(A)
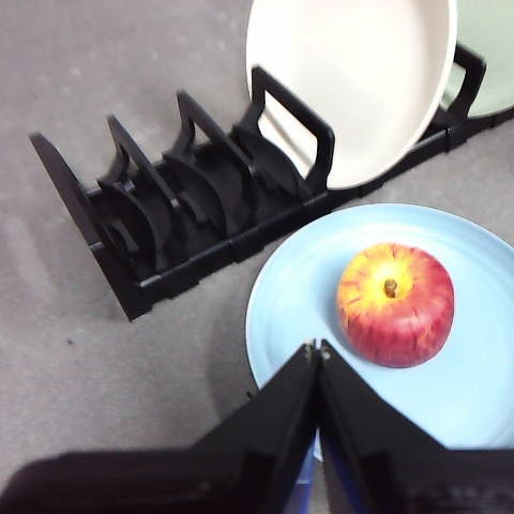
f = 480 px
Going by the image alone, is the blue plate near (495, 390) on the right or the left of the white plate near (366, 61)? right
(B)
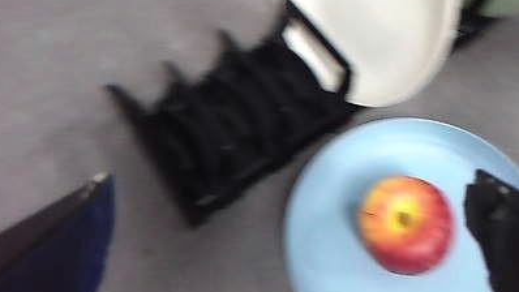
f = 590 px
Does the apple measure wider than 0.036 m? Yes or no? yes
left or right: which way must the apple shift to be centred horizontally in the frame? left
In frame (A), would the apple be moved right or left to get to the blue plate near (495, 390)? right
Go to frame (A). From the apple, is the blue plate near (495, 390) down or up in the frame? down
